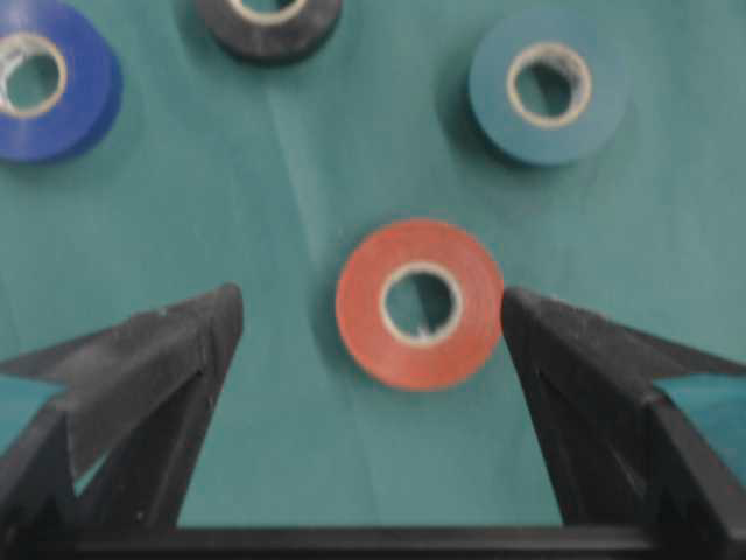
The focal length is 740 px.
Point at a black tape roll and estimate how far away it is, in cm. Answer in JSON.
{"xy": [283, 35], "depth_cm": 33.0}
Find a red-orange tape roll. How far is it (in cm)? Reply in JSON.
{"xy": [426, 362], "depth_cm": 32.1}
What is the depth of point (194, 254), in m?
0.341
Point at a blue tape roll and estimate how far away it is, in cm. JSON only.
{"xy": [553, 37], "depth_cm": 33.6}
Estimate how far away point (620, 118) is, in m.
0.335
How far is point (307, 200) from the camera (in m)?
0.344
